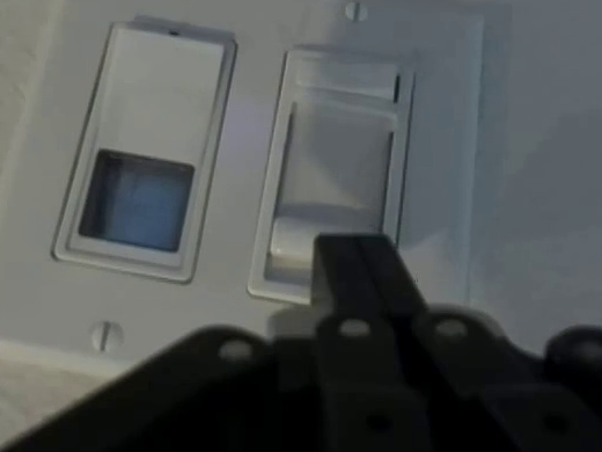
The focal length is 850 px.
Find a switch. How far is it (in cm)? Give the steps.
Location: (336, 160)
Opposite edges: (268, 170), (399, 189)
Apparent size = √((399 − 268)² + (189 − 170)²) = 132 px
Physical size ≈ 3.2 cm
Depth = focal length × physical size ÷ apparent size = 850 × 3.2 ÷ 132 = 20.6 cm
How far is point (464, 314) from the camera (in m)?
0.131
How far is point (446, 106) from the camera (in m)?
0.214
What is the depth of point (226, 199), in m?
0.202
